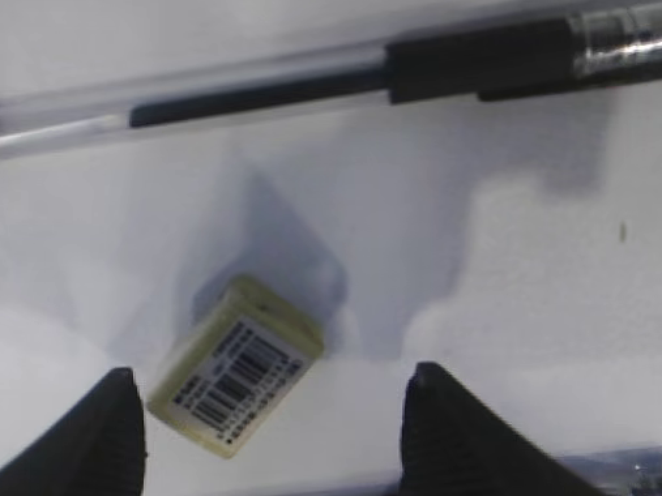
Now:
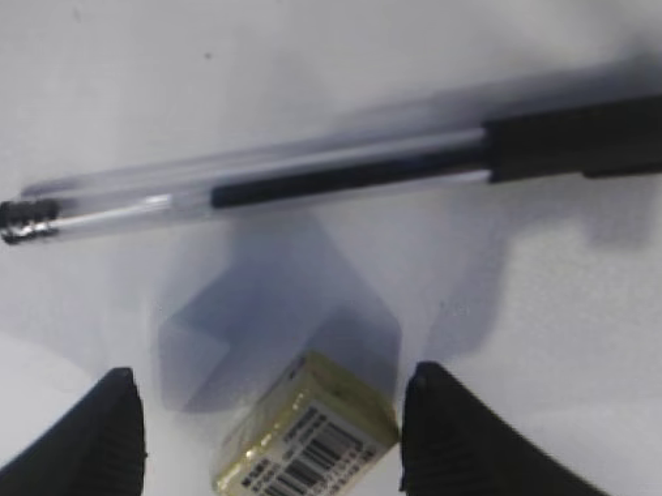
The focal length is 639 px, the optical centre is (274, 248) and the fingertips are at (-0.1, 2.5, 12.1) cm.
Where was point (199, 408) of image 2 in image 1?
[135, 329]
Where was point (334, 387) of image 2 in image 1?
[260, 302]
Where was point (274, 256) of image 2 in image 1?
[196, 177]
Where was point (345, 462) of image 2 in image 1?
[272, 376]
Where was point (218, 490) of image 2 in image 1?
[151, 408]
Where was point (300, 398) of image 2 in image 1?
[228, 314]
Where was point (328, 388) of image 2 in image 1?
[254, 303]
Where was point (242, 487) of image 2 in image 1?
[174, 404]
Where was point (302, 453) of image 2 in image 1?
[231, 368]
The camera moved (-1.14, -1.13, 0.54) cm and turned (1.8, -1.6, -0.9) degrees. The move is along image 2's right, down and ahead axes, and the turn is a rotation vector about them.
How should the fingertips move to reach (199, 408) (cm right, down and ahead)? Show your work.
In image 1: (135, 329)
Lens distortion: small
Without the rotation = (135, 329) rotated by (-1.8, 1.6, 0.9) degrees = (152, 347)
Shift in y = 347 - 408 = -61 px
Pixels from centre = 347 - 248 = 99 px
Depth = (focal length * move down - pixels from centre * move ahead) / shift = (639 * (-1.13) - 99 * 0.54) / (-61) = (-722.07 - 53.46) / (-61) = -775.53 / (-61) = 12.7 cm
Right of the camera = (x - centre x) * depth / focal length = (199 - 274) * 12.7 / 639 = -1.5 cm
Down from the camera = (y - centre y) * depth / focal length = (408 - 248) * 12.7 / 639 = 3.2 cm
From the fingertips = (right, down, depth) - fingertips = (-1.5, 3.2, 12.7) - (-0.1, 2.5, 12.1) = (-1.4, 0.7, 0.6) cm
Between the fingers? yes
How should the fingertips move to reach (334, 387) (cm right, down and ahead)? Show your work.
In image 1: (260, 302)
Lens distortion: small
Without the rotation = (260, 302) rotated by (-1.8, 1.6, 0.9) degrees = (277, 322)
Shift in y = 322 - 387 = -65 px
Pixels from centre = 322 - 248 = 74 px
Depth = (focal length * move down - pixels from centre * move ahead) / shift = (639 * (-1.13) - 74 * 0.54) / (-65) = (-722.07 - 39.96) / (-65) = -762.03 / (-65) = 11.7 cm
Right of the camera = (x - centre x) * depth / focal length = (334 - 274) * 11.7 / 639 = 1.1 cm
Down from the camera = (y - centre y) * depth / focal length = (387 - 248) * 11.7 / 639 = 2.5 cm
From the fingertips = (right, down, depth) - fingertips = (1.1, 2.5, 11.7) - (-0.1, 2.5, 12.1) = (1.2, 0.0, -0.4) cm
Between the fingers? yes
